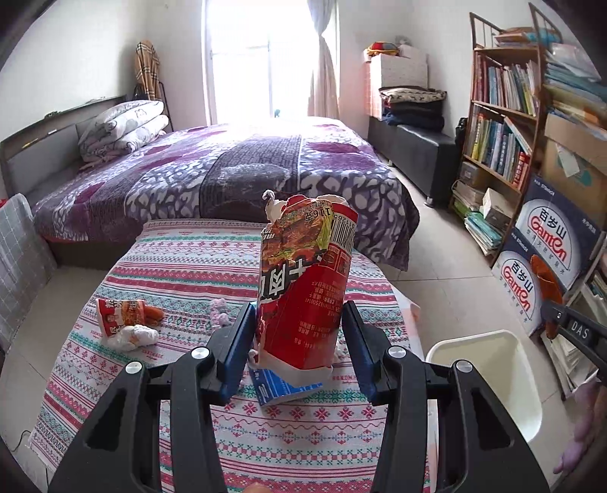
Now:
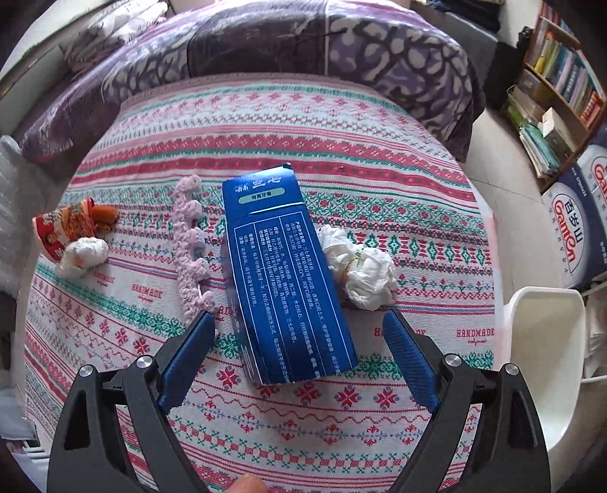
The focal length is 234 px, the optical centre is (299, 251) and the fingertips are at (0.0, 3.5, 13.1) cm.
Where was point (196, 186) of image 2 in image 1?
[224, 305]
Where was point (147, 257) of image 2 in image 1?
[191, 344]
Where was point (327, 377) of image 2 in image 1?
[308, 404]
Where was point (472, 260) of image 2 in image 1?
[392, 334]
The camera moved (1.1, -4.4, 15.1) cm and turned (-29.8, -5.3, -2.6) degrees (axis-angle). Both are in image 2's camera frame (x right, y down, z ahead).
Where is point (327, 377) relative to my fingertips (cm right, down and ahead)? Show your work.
Match in image 1: (308, 404)
Lens distortion: too large to triangulate
Estimated depth: about 14.2 cm
Right of the camera: about 2.0 cm
Down from the camera: about 8.6 cm
Offset = (right, down, depth) - fingertips = (2.0, 8.6, 14.2) - (0.0, 3.5, 13.1) = (2.0, 5.1, 1.1) cm
Between the fingers? no
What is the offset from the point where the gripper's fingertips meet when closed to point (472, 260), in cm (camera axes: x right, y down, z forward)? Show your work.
Match in image 1: (392, 334)
Lens distortion: too large to triangulate
Estimated depth: about 16.3 cm
Right of the camera: about 15.1 cm
Down from the camera: about 0.8 cm
Offset = (right, down, depth) - fingertips = (15.1, 0.8, 16.3) - (0.0, 3.5, 13.1) = (15.1, -2.7, 3.2) cm
Between the fingers? no
